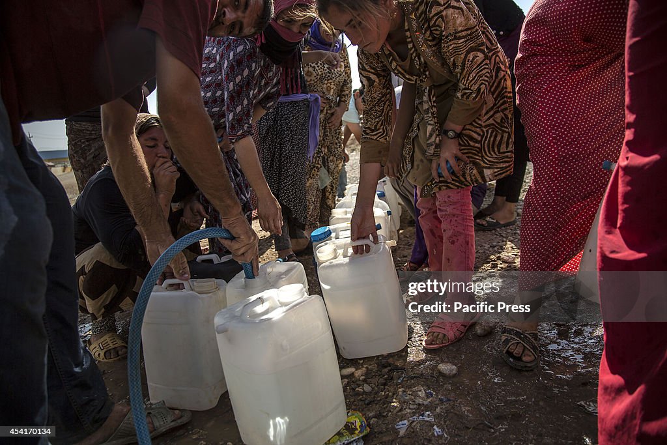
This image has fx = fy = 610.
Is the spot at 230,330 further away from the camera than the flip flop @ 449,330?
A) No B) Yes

A

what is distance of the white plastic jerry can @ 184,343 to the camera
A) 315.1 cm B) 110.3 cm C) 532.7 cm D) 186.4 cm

D

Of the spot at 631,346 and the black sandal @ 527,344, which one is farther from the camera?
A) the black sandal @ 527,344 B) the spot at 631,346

A

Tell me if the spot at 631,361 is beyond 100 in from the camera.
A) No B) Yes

A

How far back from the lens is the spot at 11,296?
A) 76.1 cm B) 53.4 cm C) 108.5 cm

C

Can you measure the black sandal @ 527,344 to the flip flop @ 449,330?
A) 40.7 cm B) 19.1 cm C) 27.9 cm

C

